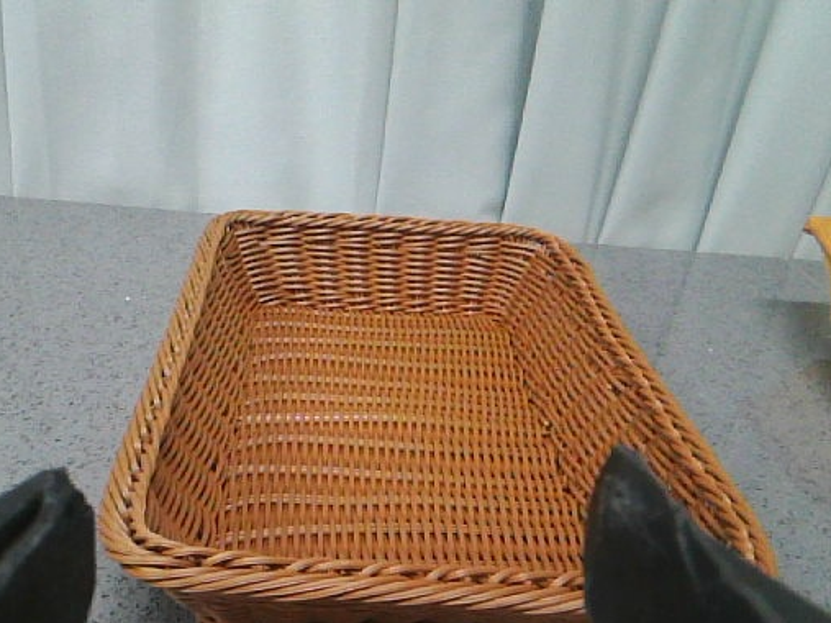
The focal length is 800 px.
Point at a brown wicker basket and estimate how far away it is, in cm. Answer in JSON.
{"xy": [399, 445], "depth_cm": 41.8}
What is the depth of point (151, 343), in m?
0.51
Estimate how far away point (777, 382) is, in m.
0.54
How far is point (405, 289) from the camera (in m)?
0.55
